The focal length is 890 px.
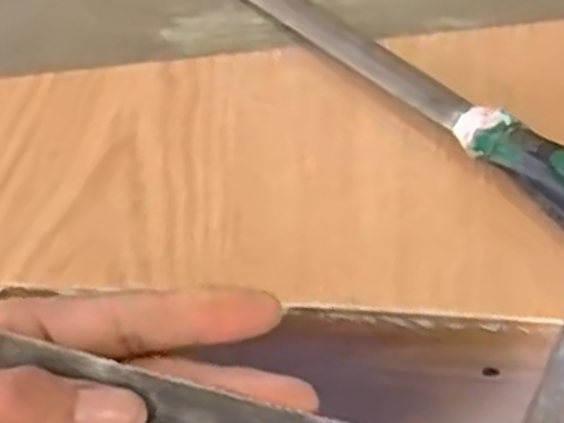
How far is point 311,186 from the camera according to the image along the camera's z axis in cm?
36.7

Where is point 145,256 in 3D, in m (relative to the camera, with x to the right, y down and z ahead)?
(-0.052, 0.018, 0.345)

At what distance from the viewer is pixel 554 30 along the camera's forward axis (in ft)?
1.39

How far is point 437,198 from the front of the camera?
36.4 cm

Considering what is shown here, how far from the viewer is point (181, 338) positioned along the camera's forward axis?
28.8 cm

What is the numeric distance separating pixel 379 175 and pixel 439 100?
0.135 ft

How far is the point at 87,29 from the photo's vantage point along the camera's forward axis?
1.396 feet

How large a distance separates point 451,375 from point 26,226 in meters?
0.18

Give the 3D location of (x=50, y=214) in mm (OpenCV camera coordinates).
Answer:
(-91, 2, 357)

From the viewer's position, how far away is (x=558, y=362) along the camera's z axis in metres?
0.24

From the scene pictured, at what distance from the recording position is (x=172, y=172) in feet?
1.22

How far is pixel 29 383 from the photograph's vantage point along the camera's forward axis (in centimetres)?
26.7

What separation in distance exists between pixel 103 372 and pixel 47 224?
0.09m

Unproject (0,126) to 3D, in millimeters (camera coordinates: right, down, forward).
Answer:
(-117, -35, 386)

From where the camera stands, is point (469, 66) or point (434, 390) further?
point (469, 66)

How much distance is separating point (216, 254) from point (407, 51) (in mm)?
142

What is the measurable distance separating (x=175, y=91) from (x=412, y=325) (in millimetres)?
153

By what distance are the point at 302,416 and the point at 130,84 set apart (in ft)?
0.64

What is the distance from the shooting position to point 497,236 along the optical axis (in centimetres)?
35.0
